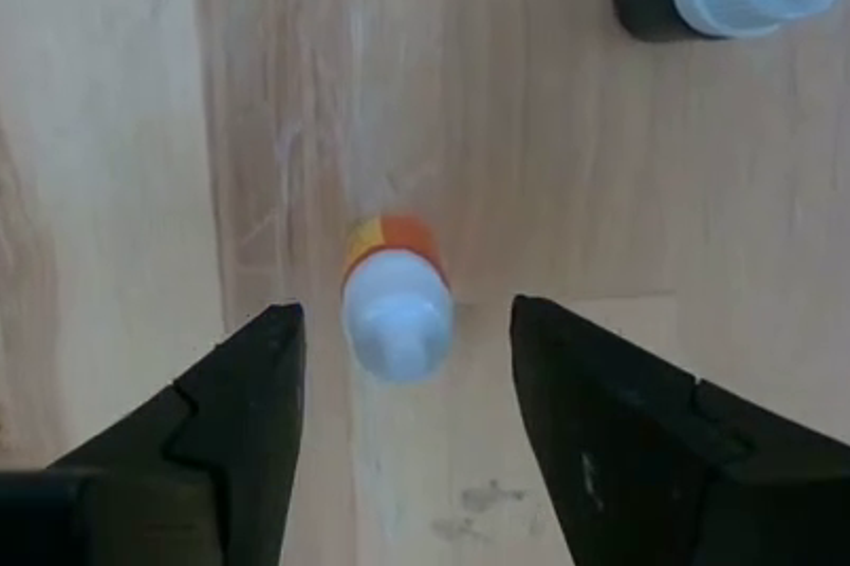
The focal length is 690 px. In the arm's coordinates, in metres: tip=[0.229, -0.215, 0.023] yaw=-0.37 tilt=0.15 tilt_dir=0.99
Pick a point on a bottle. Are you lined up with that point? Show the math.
Bottle: pixel (394, 296)
Where the gripper would land: (403, 316)
Offset right in the image: about -0.002 m
Offset up in the image: about 0.006 m
Image right, in the arm's axes = (cos(yaw), sin(yaw)) = (cos(-0.37), sin(-0.37)) = (0.932, -0.362)
Image up, in the arm's axes = (-sin(yaw), cos(yaw)) = (0.362, 0.932)
Move = offset right * image right + offset up * image up = -0.002 * (0.932, -0.362) + 0.006 * (0.362, 0.932) = (0.000, 0.006) m
Target = tip + move = (0.229, -0.215) + (0.000, 0.006) = (0.229, -0.209) m
Length of the move = sqrt(0.000^2 + 0.006^2) = 0.006 m
Lined up (within 0.02 m)? 0.006 < 0.02, so yes
